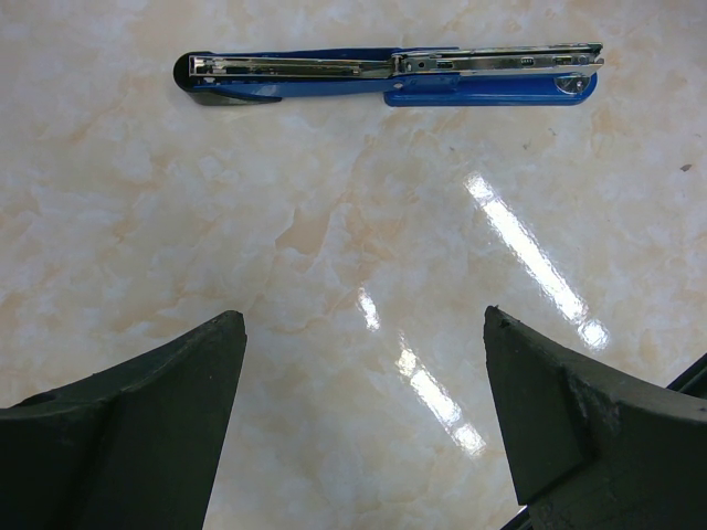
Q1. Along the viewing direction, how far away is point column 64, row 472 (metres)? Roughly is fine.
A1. Approx. 0.06 m

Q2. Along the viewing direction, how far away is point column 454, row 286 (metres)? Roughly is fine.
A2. Approx. 0.30 m

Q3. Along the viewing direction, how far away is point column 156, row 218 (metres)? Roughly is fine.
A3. Approx. 0.29 m

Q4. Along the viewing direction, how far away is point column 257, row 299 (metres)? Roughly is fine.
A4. Approx. 0.29 m

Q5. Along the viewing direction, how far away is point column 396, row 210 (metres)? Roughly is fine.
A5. Approx. 0.30 m

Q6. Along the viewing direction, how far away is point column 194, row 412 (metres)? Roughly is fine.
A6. Approx. 0.11 m

